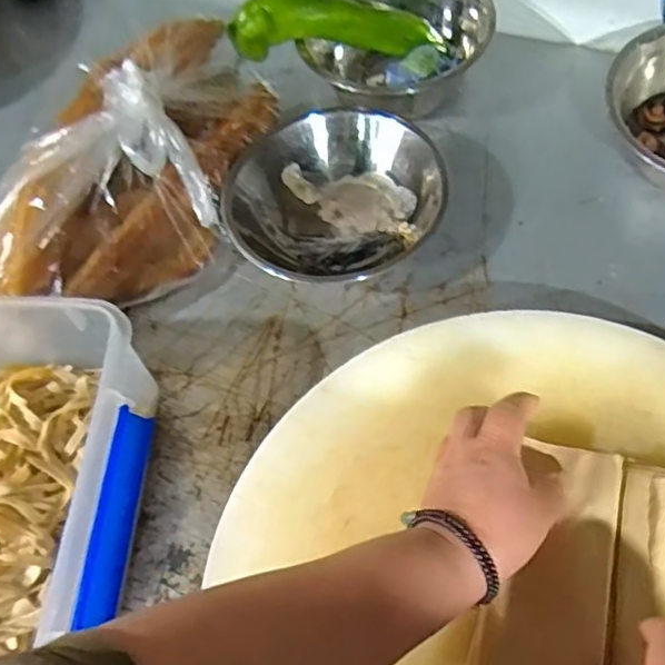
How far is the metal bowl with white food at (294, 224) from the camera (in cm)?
57.3
